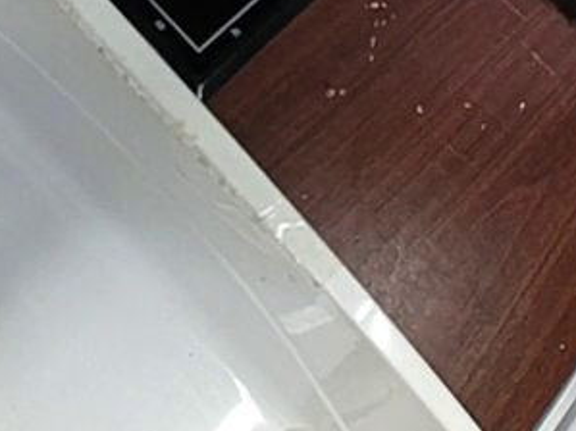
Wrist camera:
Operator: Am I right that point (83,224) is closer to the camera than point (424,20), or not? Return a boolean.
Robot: true
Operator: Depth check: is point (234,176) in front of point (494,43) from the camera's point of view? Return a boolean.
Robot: true
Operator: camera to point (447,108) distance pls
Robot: 0.283 metres
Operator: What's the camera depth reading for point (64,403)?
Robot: 0.202 metres
